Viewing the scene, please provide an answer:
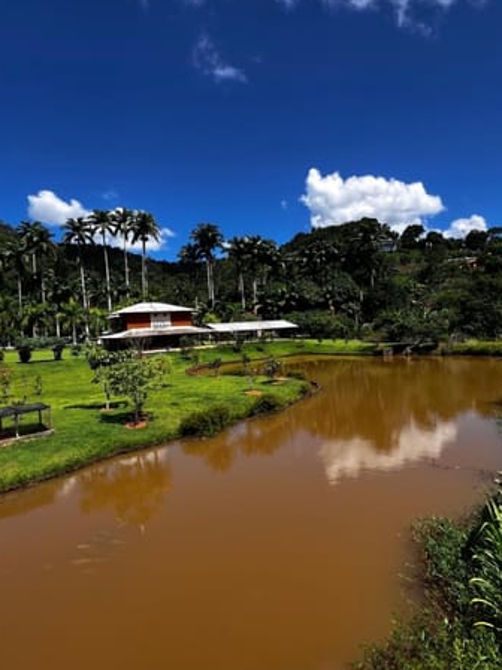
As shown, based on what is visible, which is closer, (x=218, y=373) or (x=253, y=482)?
(x=253, y=482)

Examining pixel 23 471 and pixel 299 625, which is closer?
pixel 299 625

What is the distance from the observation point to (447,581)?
675 cm

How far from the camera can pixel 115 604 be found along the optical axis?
7.02 meters

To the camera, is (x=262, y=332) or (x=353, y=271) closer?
(x=262, y=332)

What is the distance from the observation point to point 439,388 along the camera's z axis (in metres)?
24.5

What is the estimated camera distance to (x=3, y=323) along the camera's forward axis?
41.5 metres

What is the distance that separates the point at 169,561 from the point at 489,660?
5536 millimetres

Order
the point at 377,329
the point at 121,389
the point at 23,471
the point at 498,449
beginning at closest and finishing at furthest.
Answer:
the point at 23,471 → the point at 498,449 → the point at 121,389 → the point at 377,329

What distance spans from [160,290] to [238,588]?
6336cm

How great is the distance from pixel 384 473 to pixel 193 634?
730 centimetres

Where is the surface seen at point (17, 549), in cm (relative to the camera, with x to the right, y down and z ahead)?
(-469, 428, 871)

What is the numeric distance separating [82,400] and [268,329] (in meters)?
29.0

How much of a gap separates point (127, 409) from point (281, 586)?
487 inches

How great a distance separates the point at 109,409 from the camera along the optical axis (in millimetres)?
18379

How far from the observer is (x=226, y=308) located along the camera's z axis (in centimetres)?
5286

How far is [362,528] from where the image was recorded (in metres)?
9.08

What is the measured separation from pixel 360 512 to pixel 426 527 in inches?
61.1

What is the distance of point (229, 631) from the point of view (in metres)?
6.39

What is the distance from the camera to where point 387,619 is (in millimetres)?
6451

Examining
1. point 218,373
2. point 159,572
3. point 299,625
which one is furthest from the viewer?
point 218,373

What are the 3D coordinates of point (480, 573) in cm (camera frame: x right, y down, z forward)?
(298, 310, 594)

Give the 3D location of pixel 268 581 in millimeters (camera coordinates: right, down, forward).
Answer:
(274, 4129, 7516)
